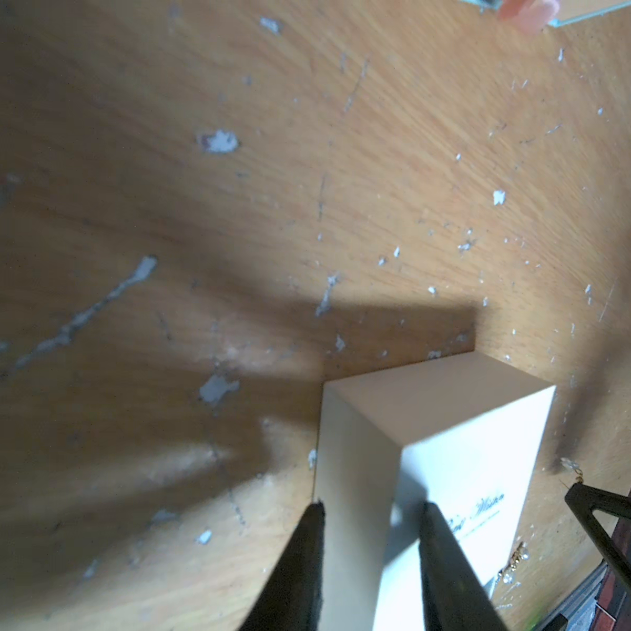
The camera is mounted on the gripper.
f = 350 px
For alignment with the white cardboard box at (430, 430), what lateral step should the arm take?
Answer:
18 millimeters right
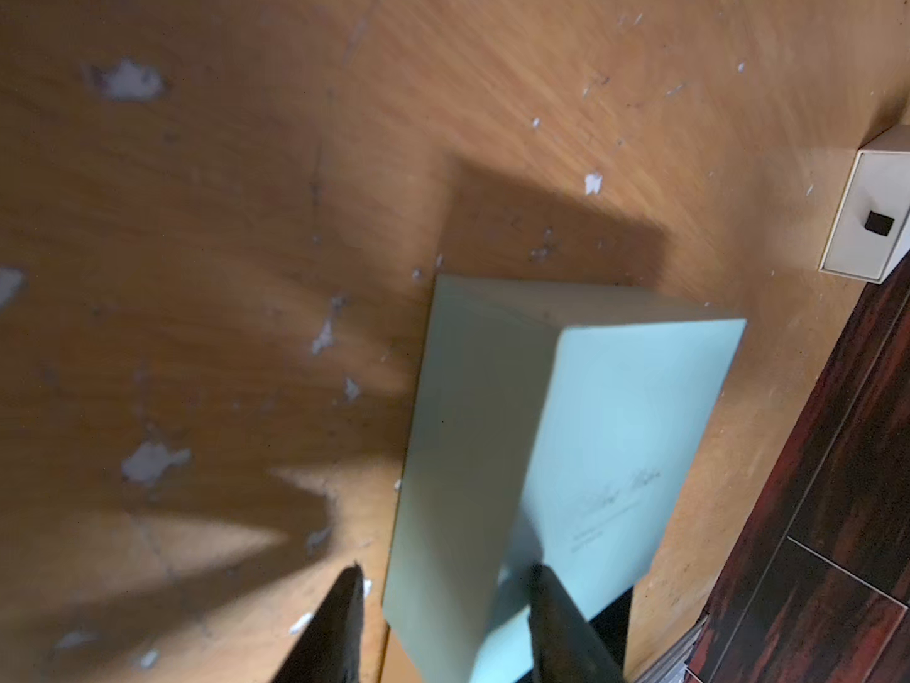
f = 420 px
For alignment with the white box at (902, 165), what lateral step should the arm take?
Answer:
296 millimeters right
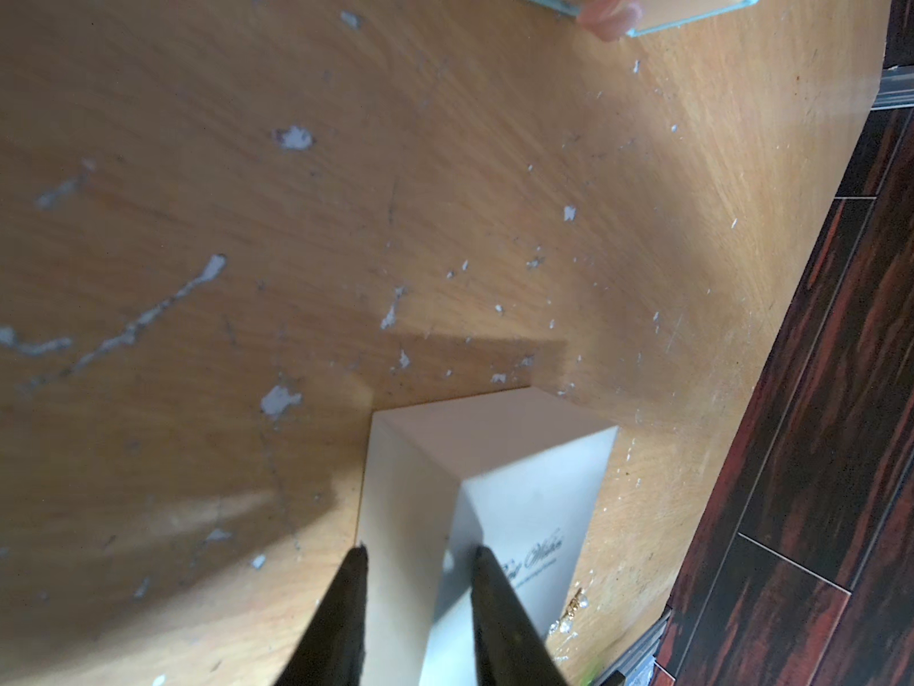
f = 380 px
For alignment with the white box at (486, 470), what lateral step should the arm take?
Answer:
18 millimeters right
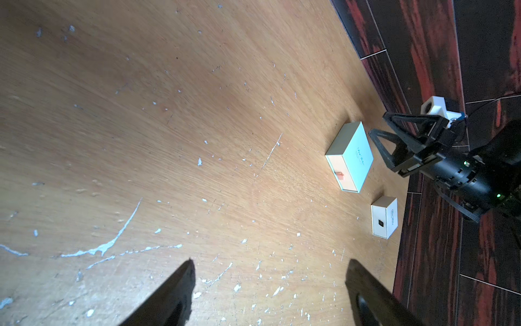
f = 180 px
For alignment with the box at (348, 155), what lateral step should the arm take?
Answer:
151 millimeters right
